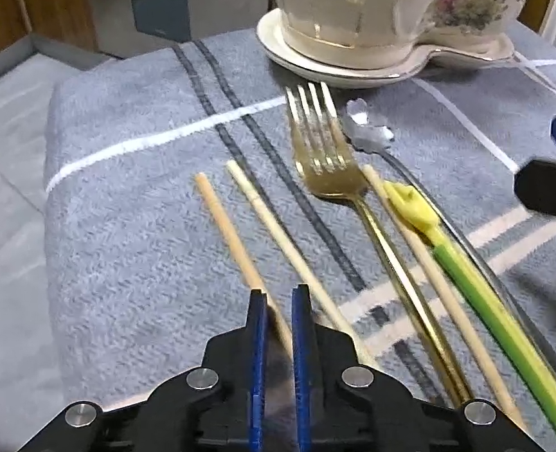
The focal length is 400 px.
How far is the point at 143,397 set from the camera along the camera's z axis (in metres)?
0.113

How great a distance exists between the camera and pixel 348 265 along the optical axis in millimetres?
147

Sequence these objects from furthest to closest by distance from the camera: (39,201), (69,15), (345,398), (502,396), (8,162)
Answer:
(69,15) > (8,162) > (39,201) > (502,396) > (345,398)

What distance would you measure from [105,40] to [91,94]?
3.114ft

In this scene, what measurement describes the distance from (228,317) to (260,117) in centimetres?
10.8

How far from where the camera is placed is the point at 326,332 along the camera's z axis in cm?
10.2

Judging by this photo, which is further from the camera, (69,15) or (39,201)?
(69,15)

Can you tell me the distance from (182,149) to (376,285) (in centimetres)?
10.7

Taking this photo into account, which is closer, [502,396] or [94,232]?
[502,396]

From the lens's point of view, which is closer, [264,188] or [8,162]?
[264,188]

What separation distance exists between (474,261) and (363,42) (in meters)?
0.118

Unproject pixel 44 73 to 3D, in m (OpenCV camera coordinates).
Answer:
(-0.823, -0.523, 1.140)

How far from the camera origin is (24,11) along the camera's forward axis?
106.8 cm

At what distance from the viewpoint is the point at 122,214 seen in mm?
156

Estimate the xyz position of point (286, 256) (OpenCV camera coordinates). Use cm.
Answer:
(0.3, 1.1, 14.8)

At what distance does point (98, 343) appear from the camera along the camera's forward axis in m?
0.122

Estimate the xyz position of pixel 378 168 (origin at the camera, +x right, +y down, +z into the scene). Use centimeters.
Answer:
(4.7, -2.6, 17.9)

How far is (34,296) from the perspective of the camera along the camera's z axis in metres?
0.670

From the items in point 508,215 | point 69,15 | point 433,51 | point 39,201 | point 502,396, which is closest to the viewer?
point 502,396

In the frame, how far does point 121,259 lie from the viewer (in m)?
0.144

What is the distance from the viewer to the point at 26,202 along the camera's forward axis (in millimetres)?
804

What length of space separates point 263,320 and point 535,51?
344 mm

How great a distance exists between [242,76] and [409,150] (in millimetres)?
105
